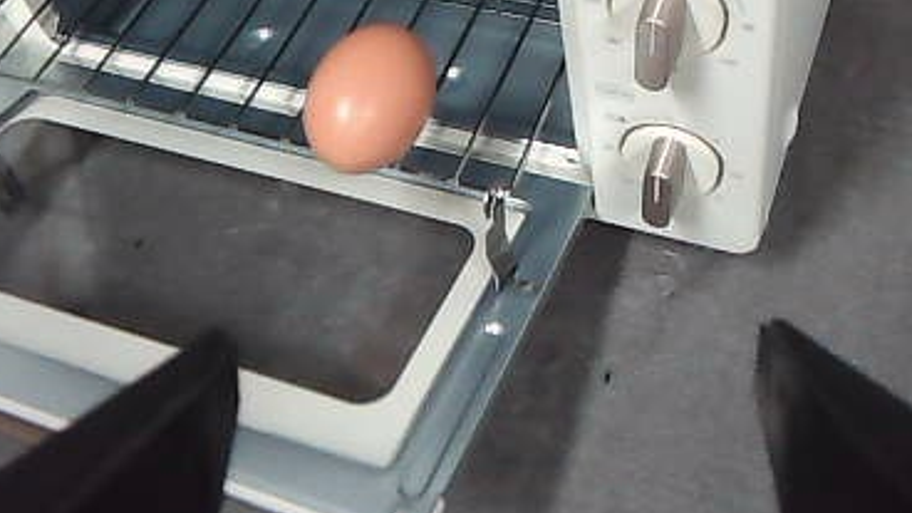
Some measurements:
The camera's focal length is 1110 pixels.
Relative to the gripper in the camera image, which side does the egg @ (372, 83) leave unoccupied, right or left?
=> right
If a tool sits on the left side of the egg @ (372, 83) in the camera's view and pushes it sideways, will the egg @ (372, 83) move away from the gripper?
=> no
